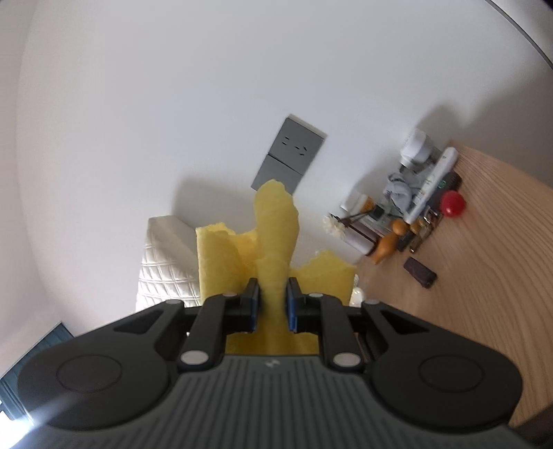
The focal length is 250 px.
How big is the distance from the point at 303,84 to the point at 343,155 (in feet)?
0.500

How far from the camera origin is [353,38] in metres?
0.360

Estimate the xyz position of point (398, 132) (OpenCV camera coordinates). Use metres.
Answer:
(0.231, -0.164, 0.406)

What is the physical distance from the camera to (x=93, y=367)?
4.5 centimetres

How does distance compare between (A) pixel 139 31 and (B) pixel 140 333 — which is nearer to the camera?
(B) pixel 140 333

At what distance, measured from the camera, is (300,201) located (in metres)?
0.529

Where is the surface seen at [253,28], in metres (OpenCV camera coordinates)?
(-0.033, -0.381, 0.404)

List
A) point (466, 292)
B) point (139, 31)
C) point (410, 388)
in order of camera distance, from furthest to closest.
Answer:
point (139, 31)
point (466, 292)
point (410, 388)

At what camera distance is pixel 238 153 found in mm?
530

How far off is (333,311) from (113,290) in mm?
1136

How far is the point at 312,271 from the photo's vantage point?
13.6 cm

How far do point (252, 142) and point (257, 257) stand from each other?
420 mm

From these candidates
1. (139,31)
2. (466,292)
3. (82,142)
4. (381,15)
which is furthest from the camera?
(82,142)

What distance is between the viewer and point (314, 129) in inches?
18.07

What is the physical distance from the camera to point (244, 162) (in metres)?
0.534

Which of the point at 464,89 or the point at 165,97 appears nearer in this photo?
the point at 464,89

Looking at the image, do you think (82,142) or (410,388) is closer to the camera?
(410,388)

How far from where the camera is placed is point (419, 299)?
24.2cm

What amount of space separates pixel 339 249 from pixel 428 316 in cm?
33.4

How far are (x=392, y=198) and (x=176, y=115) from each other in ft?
1.610

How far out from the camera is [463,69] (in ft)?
1.008

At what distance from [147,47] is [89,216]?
2.129ft

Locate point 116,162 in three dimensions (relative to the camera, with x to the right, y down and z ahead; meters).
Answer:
(-0.453, -0.181, 0.660)
